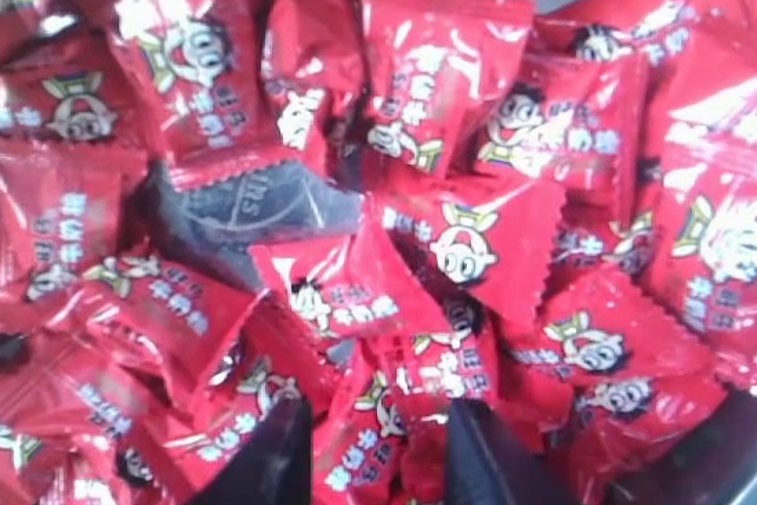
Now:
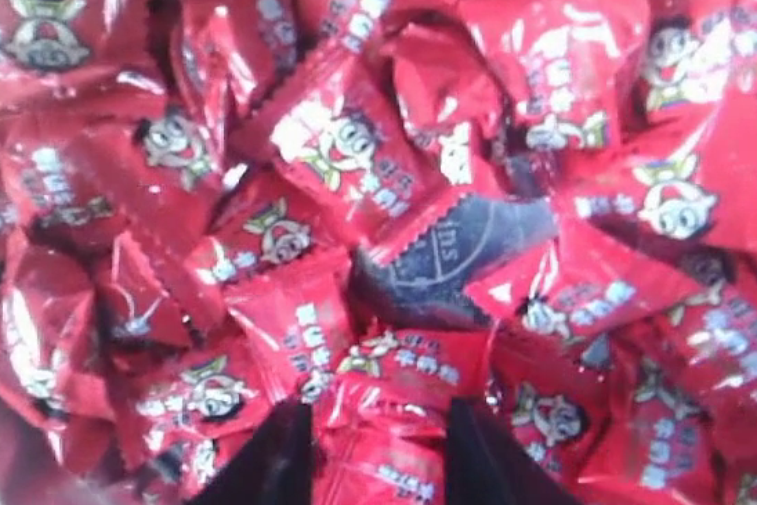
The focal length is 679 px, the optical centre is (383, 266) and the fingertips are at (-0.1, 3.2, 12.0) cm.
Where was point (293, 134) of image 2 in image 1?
[141, 13]
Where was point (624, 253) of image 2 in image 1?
[404, 274]
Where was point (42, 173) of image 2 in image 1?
out of view
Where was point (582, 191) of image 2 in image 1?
[394, 204]
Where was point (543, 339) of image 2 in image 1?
[301, 323]
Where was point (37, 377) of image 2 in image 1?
out of view
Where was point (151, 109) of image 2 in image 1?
out of view
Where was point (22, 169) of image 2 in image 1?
out of view
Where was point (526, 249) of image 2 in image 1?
[323, 235]
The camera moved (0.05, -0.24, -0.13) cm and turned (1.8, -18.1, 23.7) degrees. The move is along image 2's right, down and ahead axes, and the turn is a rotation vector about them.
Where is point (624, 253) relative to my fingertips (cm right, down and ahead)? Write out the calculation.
Same point in image 1: (404, 274)
Lens distortion: small
Corrected for the turn = (404, 274) rotated by (-1.8, 18.1, -23.7) degrees = (628, 240)
Shift in y = 240 - 253 = -13 px
Pixels from centre = 240 - 266 = -26 px
Depth = (focal length * move down - pixels from centre * move ahead) / shift = (679 * (-0.24) - (-26) * (-0.13)) / (-13) = (-162.96 - 3.38) / (-13) = -166.34 / (-13) = 12.8 cm
Right of the camera = (x - centre x) * depth / focal length = (624 - 383) * 12.8 / 679 = 4.5 cm
Down from the camera = (y - centre y) * depth / focal length = (253 - 266) * 12.8 / 679 = -0.2 cm
Offset = (right, down, depth) - fingertips = (4.5, -0.2, 12.8) - (-0.1, 3.2, 12.0) = (4.6, -3.4, 0.8) cm
Between the fingers? no
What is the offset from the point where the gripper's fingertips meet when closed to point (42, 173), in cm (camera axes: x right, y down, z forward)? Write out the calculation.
Same point in image 1: out of view, so can't triangulate
Estimated depth ~ 13.1 cm
Right of the camera = (x - centre x) * depth / focal length = (42 - 383) * 13.1 / 679 = -6.6 cm
Down from the camera = (y - centre y) * depth / focal length = (173 - 266) * 13.1 / 679 = -1.8 cm
Offset = (right, down, depth) - fingertips = (-6.6, -1.8, 13.1) - (-0.1, 3.2, 12.0) = (-6.5, -5.0, 1.1) cm
Between the fingers? no
